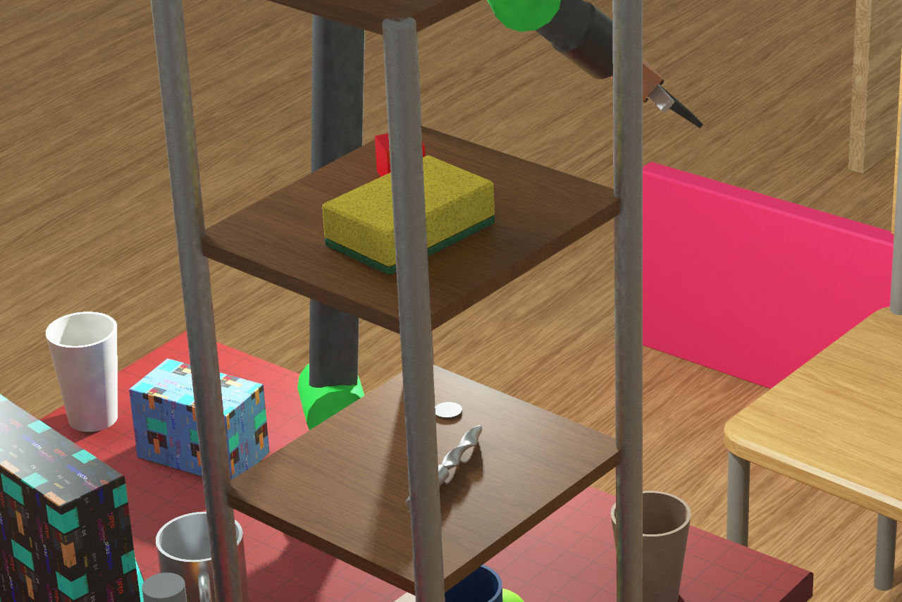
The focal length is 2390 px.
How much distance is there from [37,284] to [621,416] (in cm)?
261.7

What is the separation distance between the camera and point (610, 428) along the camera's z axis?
3872mm

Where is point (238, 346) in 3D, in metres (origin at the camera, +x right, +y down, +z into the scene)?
(-0.369, 0.079, 4.148)

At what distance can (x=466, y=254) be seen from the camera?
175.2cm

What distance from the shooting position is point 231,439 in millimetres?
2319

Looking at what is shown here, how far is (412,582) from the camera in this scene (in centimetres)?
178.7

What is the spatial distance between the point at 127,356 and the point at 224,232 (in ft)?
7.78

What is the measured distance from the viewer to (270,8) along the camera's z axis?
17.991ft

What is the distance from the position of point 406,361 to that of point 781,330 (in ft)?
7.50

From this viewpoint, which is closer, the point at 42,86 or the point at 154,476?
the point at 154,476

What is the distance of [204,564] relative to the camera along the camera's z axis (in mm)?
2086

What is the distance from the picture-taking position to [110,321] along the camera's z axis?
2423mm

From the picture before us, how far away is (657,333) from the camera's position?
405.8 centimetres

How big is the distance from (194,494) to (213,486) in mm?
445

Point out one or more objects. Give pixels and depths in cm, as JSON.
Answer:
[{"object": "sponge", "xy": [371, 214], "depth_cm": 173.7}, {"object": "box", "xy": [176, 421], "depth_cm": 233.9}]

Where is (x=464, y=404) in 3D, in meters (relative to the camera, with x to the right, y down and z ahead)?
(0.012, 0.086, 2.001)

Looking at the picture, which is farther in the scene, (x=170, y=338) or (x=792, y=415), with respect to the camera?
(x=170, y=338)

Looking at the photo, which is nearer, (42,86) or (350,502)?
(350,502)
